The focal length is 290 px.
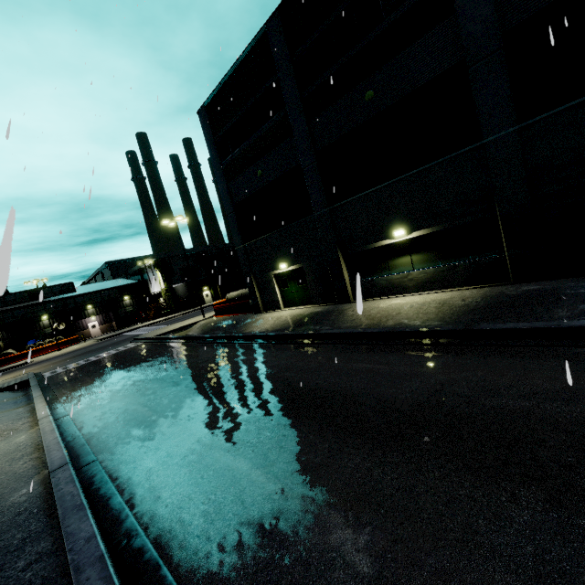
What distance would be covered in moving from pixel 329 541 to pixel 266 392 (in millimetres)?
4318

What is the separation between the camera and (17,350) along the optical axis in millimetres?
44031

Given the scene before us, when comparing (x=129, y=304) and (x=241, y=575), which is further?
(x=129, y=304)

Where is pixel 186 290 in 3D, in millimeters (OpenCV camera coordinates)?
(-20058, -430, 55094)

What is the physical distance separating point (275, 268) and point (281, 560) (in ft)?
56.4

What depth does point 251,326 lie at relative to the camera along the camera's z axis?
1845 centimetres

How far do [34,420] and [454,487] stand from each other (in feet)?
46.0

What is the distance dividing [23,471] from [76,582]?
5.97 meters

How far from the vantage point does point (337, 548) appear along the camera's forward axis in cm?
289

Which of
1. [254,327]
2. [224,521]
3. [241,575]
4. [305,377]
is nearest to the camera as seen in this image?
[241,575]

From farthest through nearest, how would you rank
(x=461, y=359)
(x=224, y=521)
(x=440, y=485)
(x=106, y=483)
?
1. (x=461, y=359)
2. (x=106, y=483)
3. (x=224, y=521)
4. (x=440, y=485)

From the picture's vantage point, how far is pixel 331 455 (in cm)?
427

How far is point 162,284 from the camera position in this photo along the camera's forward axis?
50.7 m

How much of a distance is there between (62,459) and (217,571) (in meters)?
4.84

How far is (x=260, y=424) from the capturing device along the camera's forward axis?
5.72m

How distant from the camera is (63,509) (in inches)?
167

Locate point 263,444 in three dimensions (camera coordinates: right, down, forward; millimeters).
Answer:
(-493, 2606, 5008)

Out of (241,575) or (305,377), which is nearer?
(241,575)

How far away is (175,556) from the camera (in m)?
3.31

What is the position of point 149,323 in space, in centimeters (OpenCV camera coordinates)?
(-2211, 473, 4522)

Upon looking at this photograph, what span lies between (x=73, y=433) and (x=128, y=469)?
12.0 feet

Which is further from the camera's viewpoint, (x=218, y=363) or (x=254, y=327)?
(x=254, y=327)

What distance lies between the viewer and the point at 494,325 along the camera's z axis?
6.68 m
